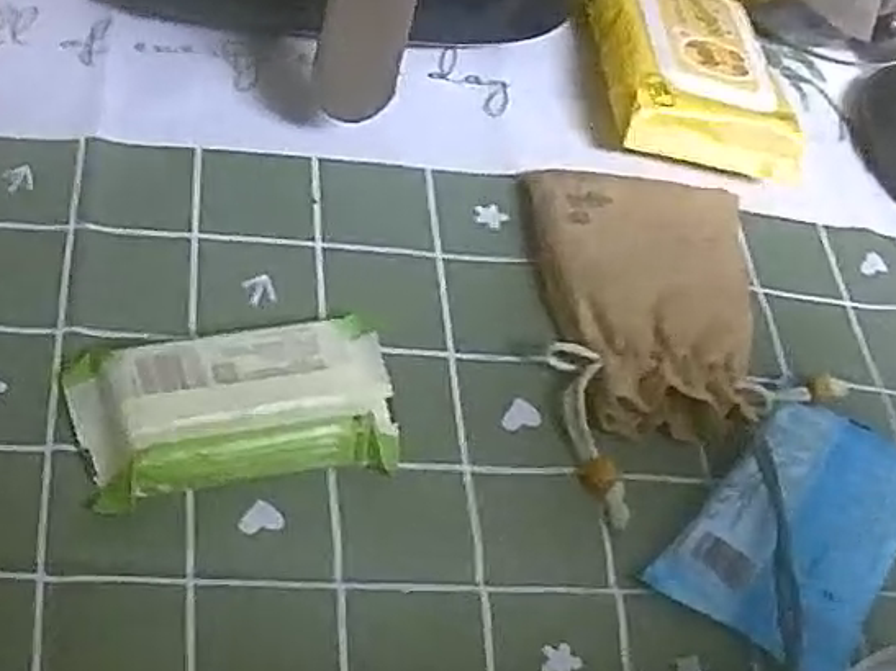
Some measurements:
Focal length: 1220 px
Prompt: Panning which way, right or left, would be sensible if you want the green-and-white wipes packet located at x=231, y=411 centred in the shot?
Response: left

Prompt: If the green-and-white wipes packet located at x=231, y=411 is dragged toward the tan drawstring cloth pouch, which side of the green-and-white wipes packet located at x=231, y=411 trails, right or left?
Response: left

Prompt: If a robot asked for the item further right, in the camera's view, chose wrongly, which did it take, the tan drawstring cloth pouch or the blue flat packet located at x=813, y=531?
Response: the tan drawstring cloth pouch

